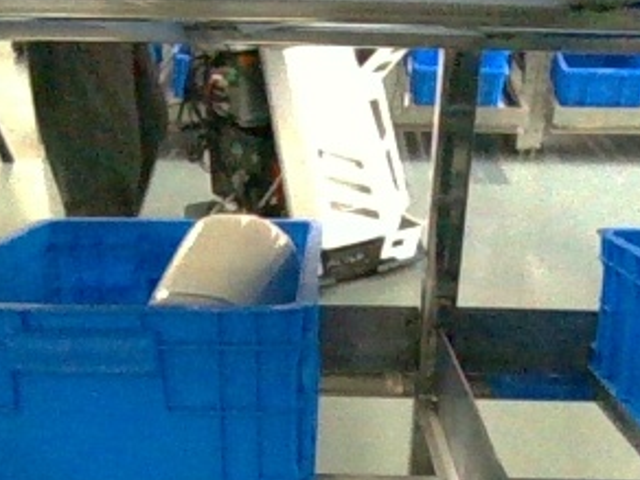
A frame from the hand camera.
How far is the spot at (69,421) from me, looking through this camera? I need it in centimetres. Answer in a sentence.
In camera coordinates, the spot at (69,421) has a depth of 62.8 centimetres.
Please tell me the depth of the spot at (406,351) as seen from the camera. I need it in centimetres. Answer in a sentence.
As far as I can tell, the spot at (406,351) is 104.9 centimetres from the camera.
How far is the spot at (275,268) from me, looking through this camera? I need it in centimetres. Answer in a sentence.
The spot at (275,268) appears at a camera distance of 88.7 centimetres.
What distance is the spot at (562,386) from the camera at? I need it in centimetres. Answer in a sentence.
The range from the camera to the spot at (562,386) is 102.6 centimetres.
